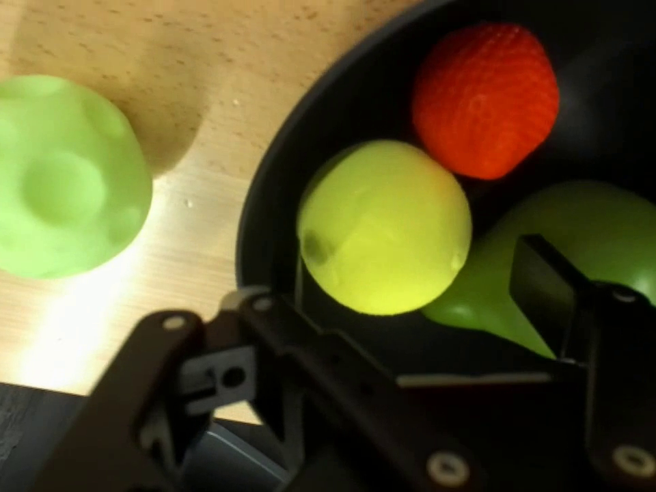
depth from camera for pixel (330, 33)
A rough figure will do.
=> Its depth is about 0.17 metres.
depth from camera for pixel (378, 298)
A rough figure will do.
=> Its depth is about 0.17 metres.
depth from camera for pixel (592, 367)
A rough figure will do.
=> Its depth is about 0.09 metres.
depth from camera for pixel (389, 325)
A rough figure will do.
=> Its depth is about 0.23 metres.
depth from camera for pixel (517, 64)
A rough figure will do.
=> Its depth is about 0.14 metres.
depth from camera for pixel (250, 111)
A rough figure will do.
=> Its depth is about 0.19 metres.
